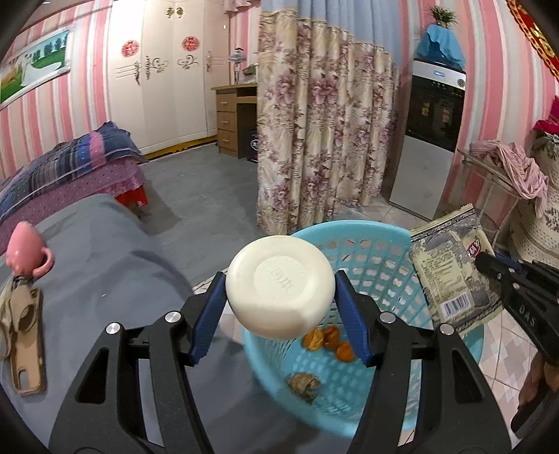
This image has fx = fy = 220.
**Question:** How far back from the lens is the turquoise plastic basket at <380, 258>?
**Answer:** 0.278 m

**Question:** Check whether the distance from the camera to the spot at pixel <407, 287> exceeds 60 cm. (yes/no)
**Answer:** no

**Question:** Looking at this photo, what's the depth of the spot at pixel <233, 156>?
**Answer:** 2.086 m

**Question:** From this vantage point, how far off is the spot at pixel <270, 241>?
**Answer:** 0.121 m

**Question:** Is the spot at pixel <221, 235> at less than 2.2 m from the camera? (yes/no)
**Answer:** yes

